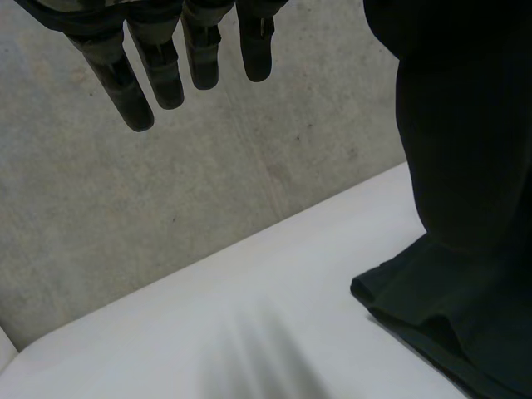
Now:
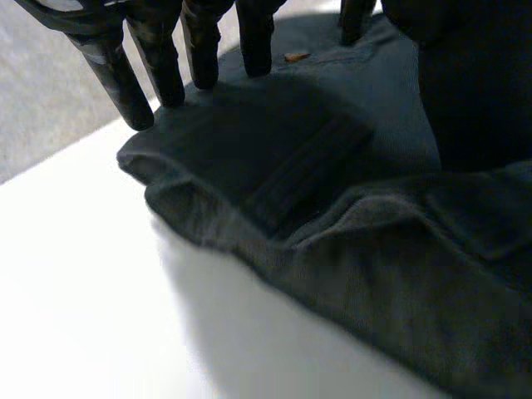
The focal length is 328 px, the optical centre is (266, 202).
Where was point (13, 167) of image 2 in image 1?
[195, 255]
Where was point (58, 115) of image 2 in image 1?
[233, 218]
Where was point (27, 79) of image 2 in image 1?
[219, 191]
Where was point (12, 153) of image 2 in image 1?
[197, 244]
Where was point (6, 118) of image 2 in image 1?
[200, 218]
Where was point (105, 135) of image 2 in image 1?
[266, 238]
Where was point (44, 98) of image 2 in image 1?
[227, 205]
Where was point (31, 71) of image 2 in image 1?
[223, 186]
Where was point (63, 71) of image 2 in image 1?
[244, 187]
